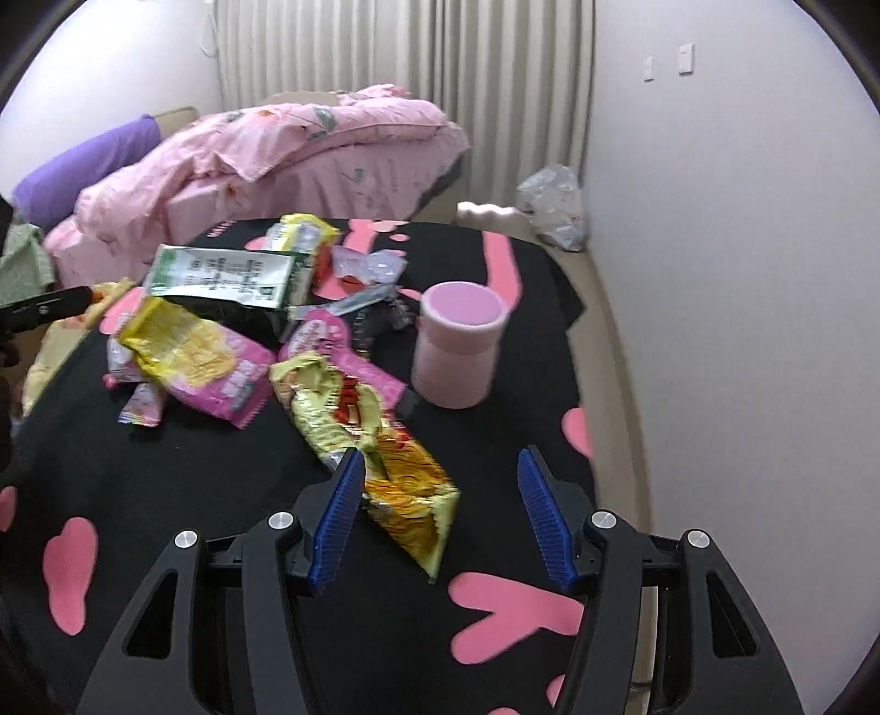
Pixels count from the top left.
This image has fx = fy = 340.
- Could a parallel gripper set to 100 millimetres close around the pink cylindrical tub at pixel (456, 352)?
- yep
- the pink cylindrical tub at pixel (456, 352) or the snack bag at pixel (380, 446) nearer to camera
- the snack bag
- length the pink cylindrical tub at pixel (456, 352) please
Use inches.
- 3.2 inches
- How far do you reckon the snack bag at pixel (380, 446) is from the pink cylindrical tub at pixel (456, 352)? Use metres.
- 0.068 metres
